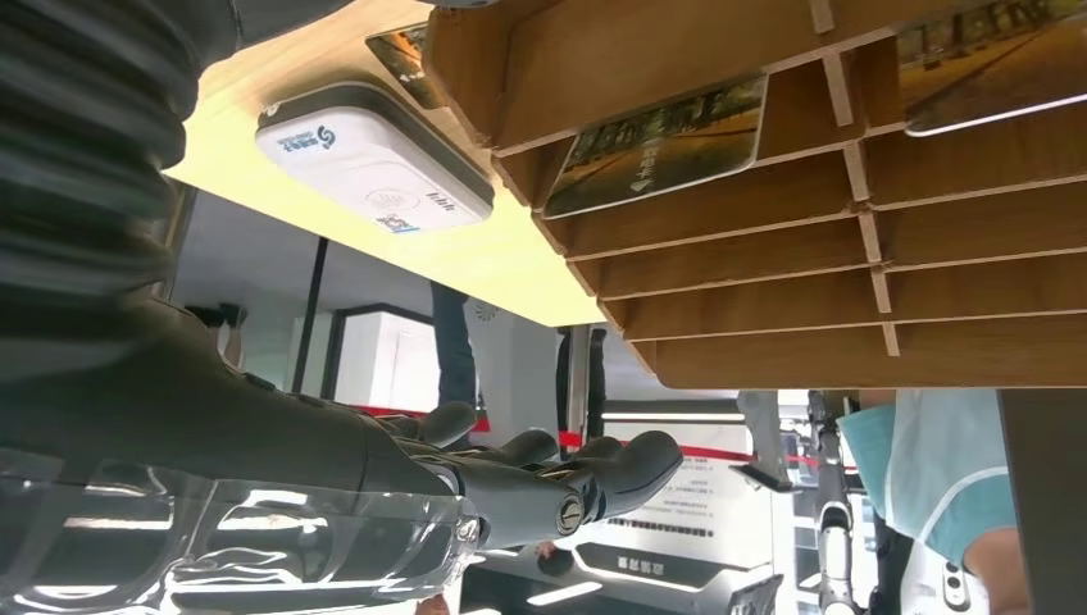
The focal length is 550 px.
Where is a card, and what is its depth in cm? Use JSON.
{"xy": [685, 144], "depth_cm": 13.3}
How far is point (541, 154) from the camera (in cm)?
19.7
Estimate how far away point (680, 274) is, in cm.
20.8
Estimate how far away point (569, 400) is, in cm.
200.0
